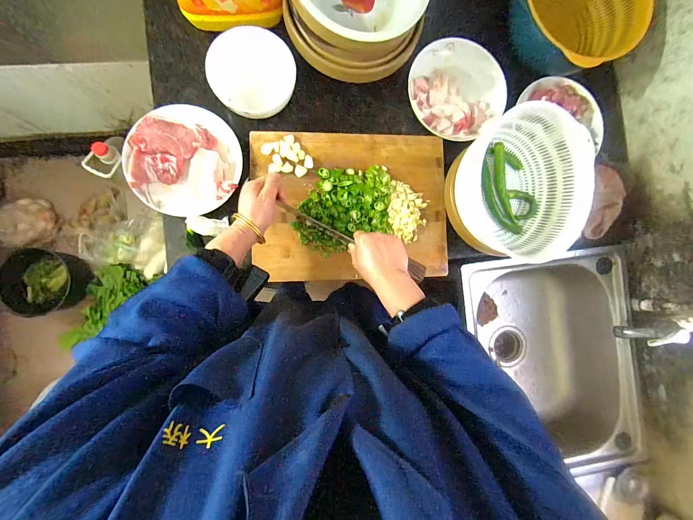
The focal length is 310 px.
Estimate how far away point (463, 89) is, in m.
0.604
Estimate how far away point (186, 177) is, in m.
0.522
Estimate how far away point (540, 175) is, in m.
0.526
